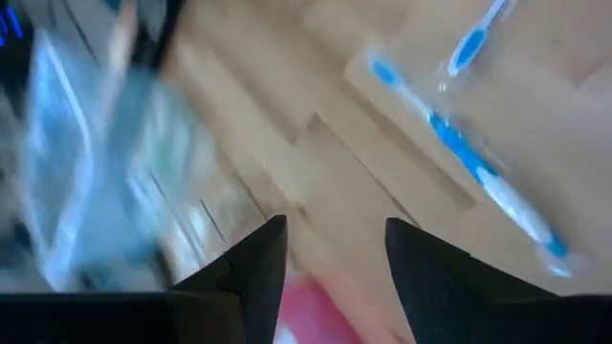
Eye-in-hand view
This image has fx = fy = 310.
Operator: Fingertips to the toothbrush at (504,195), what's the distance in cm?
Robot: 14.9
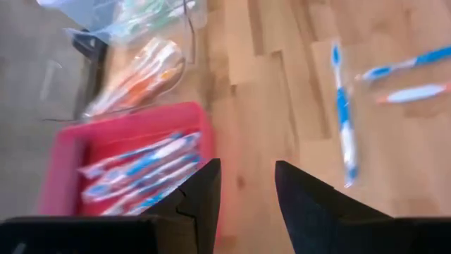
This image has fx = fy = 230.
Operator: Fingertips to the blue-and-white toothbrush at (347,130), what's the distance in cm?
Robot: 22.8
